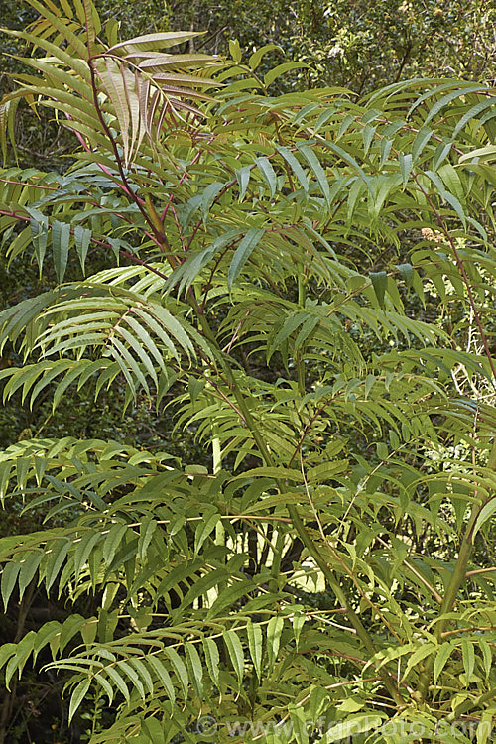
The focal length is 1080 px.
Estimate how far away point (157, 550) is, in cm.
188.5
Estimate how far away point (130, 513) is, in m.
1.911
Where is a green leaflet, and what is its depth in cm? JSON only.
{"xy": [243, 253], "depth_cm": 163.2}
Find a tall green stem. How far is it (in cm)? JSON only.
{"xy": [297, 516], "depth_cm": 186.2}
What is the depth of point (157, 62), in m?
1.560
